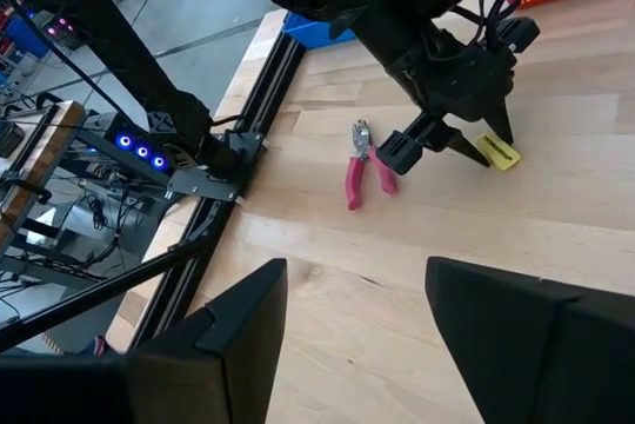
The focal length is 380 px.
Prompt: whats the distance to the pliers at (362, 136) from the gripper fingers
(A) 42 cm
(B) 27 cm
Response: A

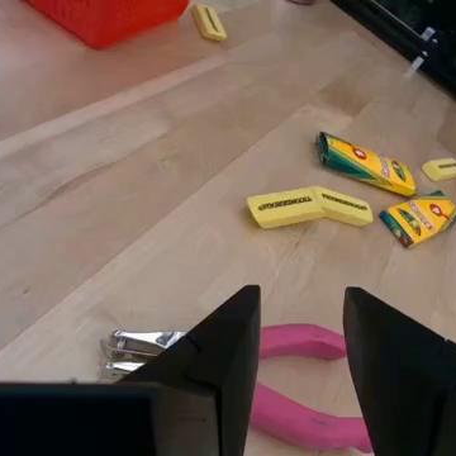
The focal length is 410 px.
Prompt: whats the distance to the yellow oblong packet at (417, 219) from the gripper fingers
(A) 16 cm
(B) 28 cm
(C) 49 cm
(D) 84 cm
Response: B

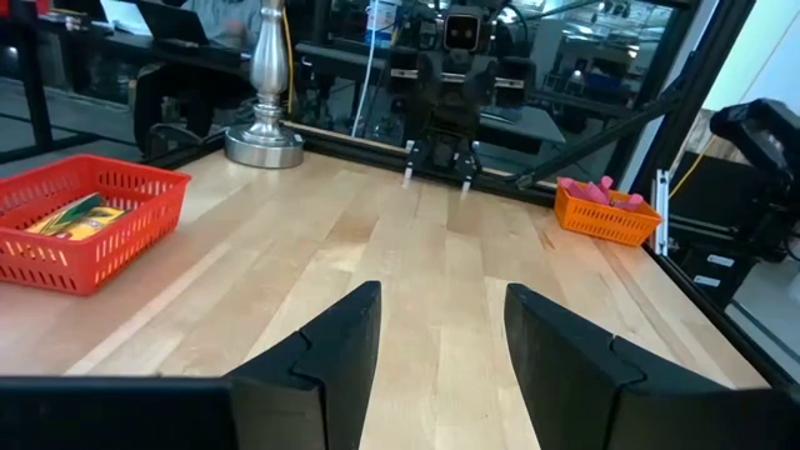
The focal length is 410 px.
Prompt: whats the distance to the red tray at (51, 263) from the gripper fingers
(A) 67 cm
(B) 32 cm
Response: B

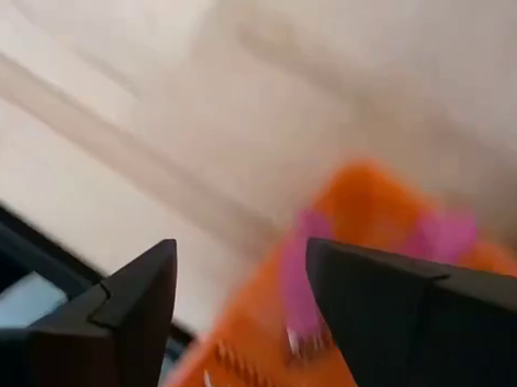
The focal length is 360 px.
Prompt: whats the distance to the orange tray at (255, 353) from the gripper fingers
(A) 27 cm
(B) 53 cm
(C) 14 cm
(D) 105 cm
Response: C

